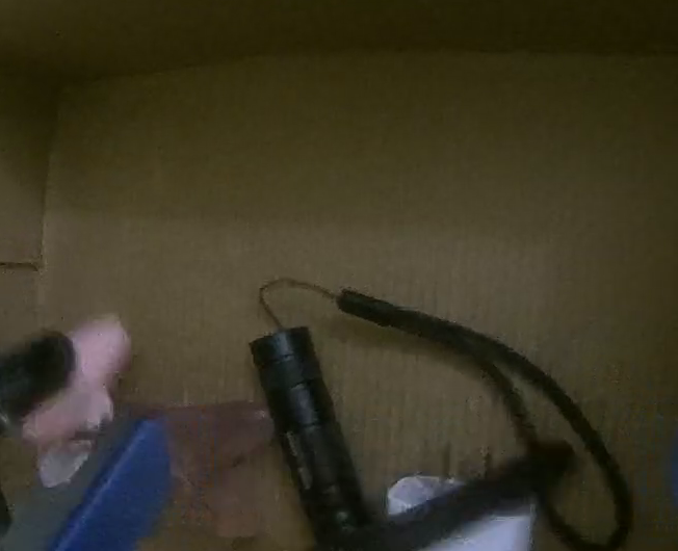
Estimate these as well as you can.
Q1. the black stick at (x=431, y=521) further than 3 in from cam
(yes/no)
A1. Yes.

Q2. Guess how far the point at (x=163, y=194) is from the lens. Answer in inches. Round it.
A2. 9 in.

Q3. What is the depth value of the point at (x=271, y=296), in inches? Round it.
A3. 8 in.

Q4. What depth would a depth sensor at the camera report for the point at (x=571, y=510), in inches? Round it.
A4. 7 in.

Q5. Given the point at (x=244, y=326) and the point at (x=97, y=484), return the one closer to the camera.
A5. The point at (x=97, y=484).

Q6. camera to the black flashlight at (x=306, y=439) distance pls
Answer in inches. Round it.
A6. 8 in.

